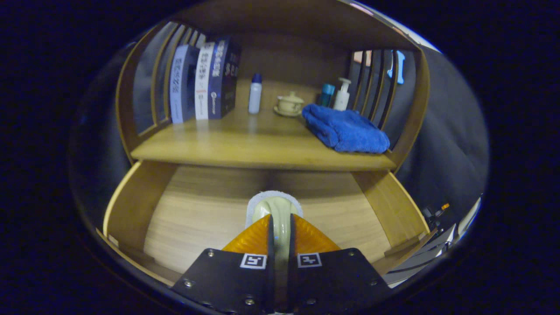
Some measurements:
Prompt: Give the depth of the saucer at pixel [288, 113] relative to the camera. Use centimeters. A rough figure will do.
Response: 39cm

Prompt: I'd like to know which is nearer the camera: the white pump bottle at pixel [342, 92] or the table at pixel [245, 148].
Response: The table

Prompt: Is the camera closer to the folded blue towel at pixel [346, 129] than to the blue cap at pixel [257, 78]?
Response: Yes

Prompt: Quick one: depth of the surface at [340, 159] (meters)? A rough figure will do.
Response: 0.23m

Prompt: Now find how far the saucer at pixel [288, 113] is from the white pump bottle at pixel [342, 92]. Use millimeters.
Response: 210mm

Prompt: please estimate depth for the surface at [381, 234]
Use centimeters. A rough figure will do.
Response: 22cm

